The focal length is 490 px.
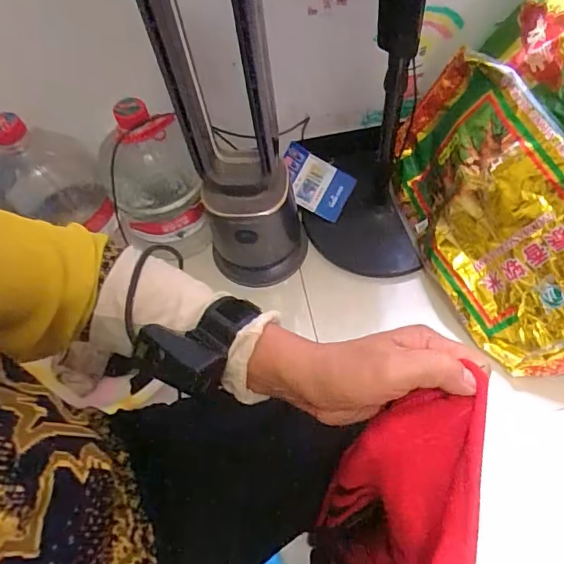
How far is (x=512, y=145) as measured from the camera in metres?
0.94

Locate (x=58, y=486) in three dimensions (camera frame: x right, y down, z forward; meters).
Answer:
(-0.117, 0.107, 0.284)

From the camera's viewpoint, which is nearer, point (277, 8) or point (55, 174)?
point (277, 8)

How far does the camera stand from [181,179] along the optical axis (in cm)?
106.3

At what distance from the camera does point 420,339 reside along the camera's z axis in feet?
1.04

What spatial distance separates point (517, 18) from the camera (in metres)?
0.94

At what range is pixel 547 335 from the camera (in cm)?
99.0

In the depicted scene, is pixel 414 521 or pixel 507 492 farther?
pixel 507 492

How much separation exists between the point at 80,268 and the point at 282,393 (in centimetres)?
18.4

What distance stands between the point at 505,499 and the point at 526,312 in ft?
1.22

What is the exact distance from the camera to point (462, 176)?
3.456 feet

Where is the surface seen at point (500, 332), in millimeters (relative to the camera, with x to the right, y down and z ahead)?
(489, 110, 1054)

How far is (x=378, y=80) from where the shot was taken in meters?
1.17

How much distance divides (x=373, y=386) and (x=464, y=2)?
1084 millimetres

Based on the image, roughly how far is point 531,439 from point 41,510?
982 mm

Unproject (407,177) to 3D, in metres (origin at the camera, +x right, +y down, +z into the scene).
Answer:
(0.332, -0.278, 1.230)

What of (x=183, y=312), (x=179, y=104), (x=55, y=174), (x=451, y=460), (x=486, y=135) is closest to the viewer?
(x=451, y=460)

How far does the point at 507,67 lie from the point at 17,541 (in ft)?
3.57

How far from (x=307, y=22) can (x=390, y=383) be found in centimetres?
98.3

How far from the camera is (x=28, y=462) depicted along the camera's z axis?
0.27m

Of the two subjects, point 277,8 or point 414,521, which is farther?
point 277,8

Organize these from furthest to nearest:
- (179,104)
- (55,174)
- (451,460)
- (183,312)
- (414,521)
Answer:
(55,174) → (179,104) → (183,312) → (414,521) → (451,460)

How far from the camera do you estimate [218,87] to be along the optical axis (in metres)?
1.09
